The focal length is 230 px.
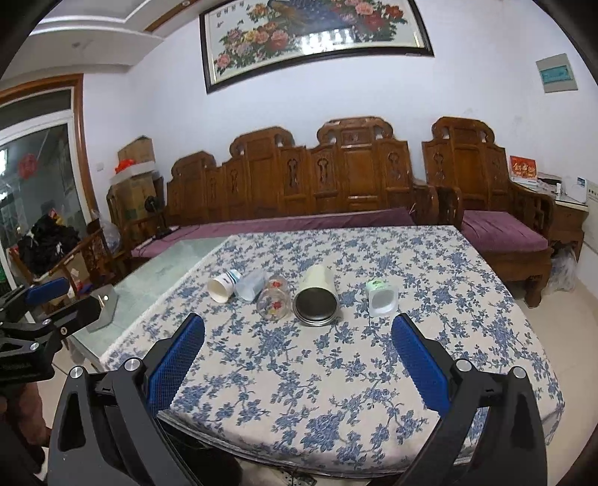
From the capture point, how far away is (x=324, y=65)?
123.1cm

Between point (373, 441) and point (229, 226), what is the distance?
1610 millimetres

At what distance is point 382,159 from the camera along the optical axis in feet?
4.485

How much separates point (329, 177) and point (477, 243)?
1.027 metres

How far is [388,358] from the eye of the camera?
0.338 m

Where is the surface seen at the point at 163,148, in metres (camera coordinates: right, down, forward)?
(-1.335, -1.033, 1.846)

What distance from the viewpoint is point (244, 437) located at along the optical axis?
0.246 metres

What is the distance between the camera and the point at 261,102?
4.803 ft

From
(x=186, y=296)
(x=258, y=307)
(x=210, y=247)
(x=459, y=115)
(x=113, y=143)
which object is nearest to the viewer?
(x=258, y=307)

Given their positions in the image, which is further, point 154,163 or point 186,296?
point 154,163

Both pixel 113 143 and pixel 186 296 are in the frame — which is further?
pixel 113 143

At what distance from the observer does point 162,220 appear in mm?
1921

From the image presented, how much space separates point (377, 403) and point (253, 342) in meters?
0.261

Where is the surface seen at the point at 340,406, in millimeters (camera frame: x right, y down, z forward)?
(61, 225, 276)

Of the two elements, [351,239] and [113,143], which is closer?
[351,239]

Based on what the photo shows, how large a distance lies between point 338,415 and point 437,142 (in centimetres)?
161.8

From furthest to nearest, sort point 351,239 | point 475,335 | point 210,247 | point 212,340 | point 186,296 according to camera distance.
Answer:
point 210,247 > point 351,239 > point 186,296 > point 212,340 > point 475,335

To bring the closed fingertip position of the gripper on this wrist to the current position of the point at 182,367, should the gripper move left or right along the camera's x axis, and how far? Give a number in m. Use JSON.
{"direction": "left", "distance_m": 0.053}

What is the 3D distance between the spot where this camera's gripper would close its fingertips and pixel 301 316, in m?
0.336

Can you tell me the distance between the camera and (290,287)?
23.37 inches

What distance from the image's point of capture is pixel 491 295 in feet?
1.293

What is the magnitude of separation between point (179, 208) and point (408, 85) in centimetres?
217.6

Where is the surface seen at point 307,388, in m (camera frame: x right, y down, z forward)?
(0.015, 0.214, 0.317)

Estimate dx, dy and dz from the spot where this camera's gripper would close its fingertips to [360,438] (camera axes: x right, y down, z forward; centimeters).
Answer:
(8.2, 20.9, 9.2)

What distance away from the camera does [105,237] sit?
1465 millimetres

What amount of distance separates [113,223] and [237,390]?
2273 millimetres

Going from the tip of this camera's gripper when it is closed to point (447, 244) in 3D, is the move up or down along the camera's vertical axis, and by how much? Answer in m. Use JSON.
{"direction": "up", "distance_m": 0.061}
